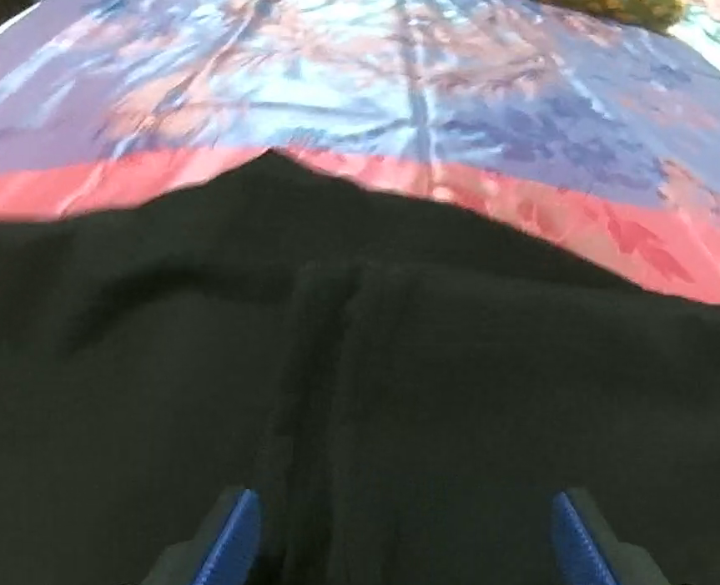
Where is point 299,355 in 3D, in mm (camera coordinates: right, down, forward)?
(-22, 22, 185)

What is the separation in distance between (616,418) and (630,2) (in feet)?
3.11

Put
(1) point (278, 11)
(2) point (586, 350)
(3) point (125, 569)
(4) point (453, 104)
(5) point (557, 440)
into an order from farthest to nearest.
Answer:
(1) point (278, 11)
(4) point (453, 104)
(2) point (586, 350)
(5) point (557, 440)
(3) point (125, 569)

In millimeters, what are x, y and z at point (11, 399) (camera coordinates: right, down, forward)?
(-137, 36, 164)

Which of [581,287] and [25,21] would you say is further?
[25,21]

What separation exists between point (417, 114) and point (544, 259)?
0.658 ft

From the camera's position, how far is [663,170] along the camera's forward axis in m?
0.39

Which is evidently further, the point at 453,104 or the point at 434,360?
the point at 453,104

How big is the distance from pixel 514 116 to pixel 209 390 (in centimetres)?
35.2

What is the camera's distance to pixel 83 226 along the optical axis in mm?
205

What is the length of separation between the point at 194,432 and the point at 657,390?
0.620 ft

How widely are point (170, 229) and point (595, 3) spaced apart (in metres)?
0.94

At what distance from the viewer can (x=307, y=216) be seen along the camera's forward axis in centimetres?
22.4

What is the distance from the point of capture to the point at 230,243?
213 millimetres

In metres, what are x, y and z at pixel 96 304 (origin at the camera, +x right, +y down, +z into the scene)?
(-0.106, 0.002, 0.188)

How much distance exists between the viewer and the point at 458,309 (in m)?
0.21

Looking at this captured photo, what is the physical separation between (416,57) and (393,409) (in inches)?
16.50

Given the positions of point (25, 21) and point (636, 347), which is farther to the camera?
point (25, 21)

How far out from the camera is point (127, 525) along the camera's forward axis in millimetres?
139

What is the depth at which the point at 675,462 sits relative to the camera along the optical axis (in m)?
0.17

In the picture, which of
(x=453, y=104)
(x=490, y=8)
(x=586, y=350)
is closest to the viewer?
(x=586, y=350)

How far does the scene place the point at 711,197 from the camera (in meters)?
0.37

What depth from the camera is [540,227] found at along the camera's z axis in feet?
0.96
